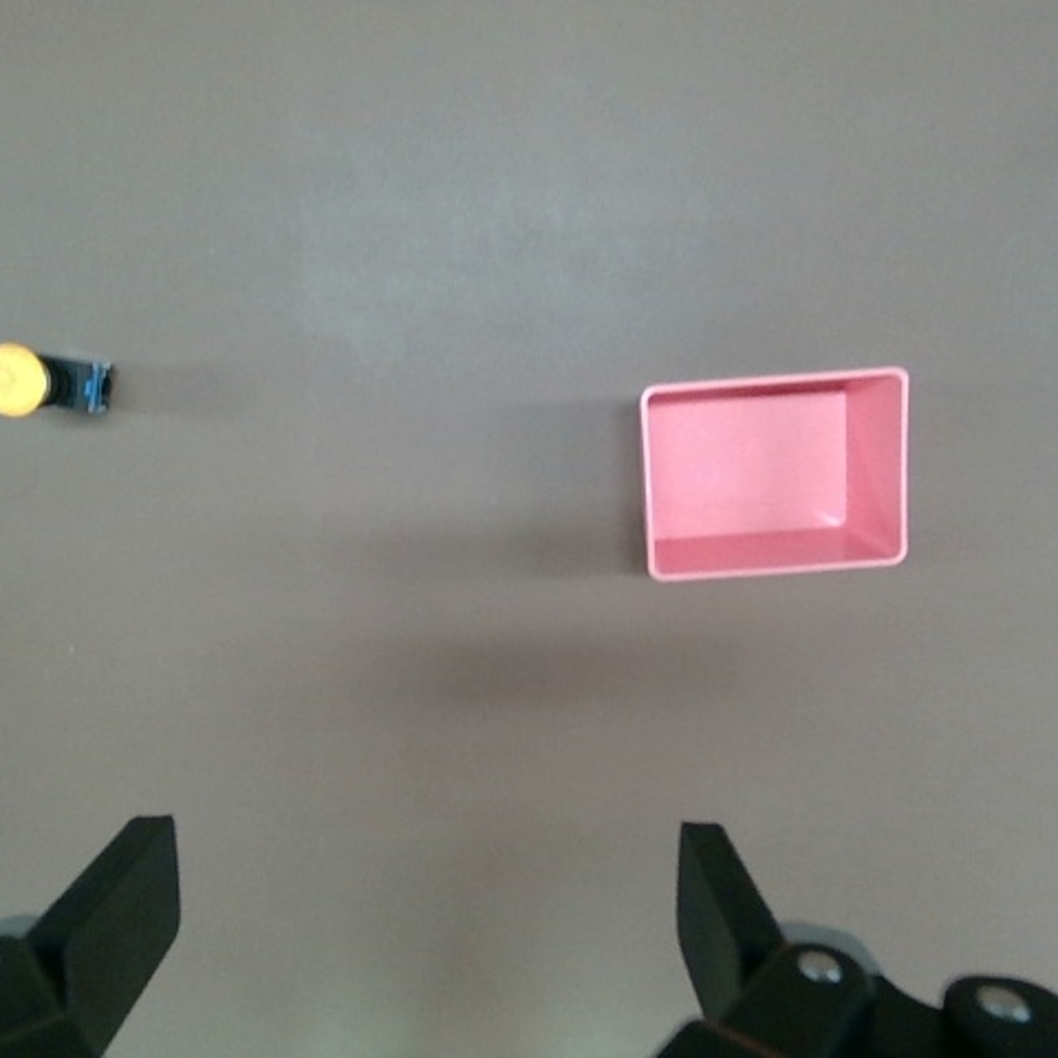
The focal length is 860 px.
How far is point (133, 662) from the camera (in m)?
0.574
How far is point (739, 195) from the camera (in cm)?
50.7
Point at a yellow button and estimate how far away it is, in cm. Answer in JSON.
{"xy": [14, 380], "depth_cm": 46.5}
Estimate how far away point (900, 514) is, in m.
0.479
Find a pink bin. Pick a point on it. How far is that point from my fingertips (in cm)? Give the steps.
Where the fingertips would meet: at (436, 843), depth ≈ 16.4 cm
Pink bin: at (774, 474), depth ≈ 53.5 cm
Ahead = object depth - fingertip depth = 53.5 - 16.4 = 37.1 cm
Right of the fingertips ≈ 18.8 cm
Down from the fingertips ≈ -9.6 cm
Straight-line distance = √(ahead² + right² + down²) = √(37.1² + 18.8² + (-9.6)²) = 42.7 cm
